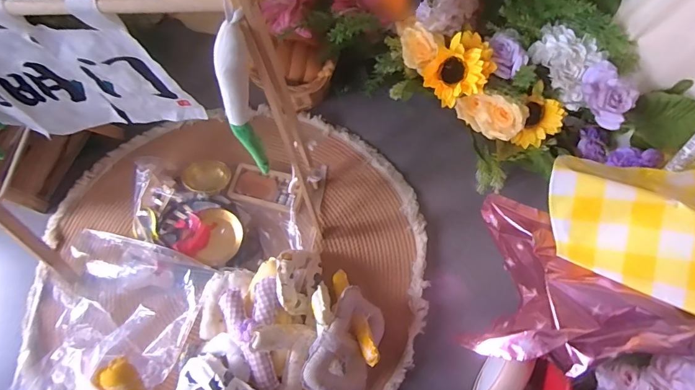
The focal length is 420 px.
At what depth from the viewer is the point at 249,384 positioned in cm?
70.5

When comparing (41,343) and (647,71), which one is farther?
(41,343)

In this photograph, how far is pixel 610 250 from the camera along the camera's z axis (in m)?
0.455

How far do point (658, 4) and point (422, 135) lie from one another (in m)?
0.499

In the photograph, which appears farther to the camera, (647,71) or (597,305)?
(647,71)

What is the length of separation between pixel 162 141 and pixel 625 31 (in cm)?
96.6

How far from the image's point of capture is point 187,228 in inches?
33.79

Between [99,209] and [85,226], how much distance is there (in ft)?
0.154

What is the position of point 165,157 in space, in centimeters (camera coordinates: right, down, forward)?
(-43.0, -8.7, 100.5)

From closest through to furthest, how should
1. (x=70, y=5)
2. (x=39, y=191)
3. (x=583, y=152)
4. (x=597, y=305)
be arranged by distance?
1. (x=70, y=5)
2. (x=597, y=305)
3. (x=583, y=152)
4. (x=39, y=191)

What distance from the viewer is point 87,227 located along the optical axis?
92.9 cm

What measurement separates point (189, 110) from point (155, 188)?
13.46 inches

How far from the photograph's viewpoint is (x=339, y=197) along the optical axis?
92.4 cm

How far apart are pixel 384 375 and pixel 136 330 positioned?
0.460m

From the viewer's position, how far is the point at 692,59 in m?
0.564

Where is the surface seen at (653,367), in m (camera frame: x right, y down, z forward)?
(0.360, 0.204, 0.476)

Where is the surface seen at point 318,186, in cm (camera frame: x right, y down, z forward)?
(-6.3, -1.8, 92.4)

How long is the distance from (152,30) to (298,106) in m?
0.529

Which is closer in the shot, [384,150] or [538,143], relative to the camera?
[538,143]

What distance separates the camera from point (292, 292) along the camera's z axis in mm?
743

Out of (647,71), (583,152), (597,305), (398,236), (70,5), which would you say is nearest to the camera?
(70,5)

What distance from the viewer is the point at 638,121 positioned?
2.065 ft

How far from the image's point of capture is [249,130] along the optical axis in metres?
0.528
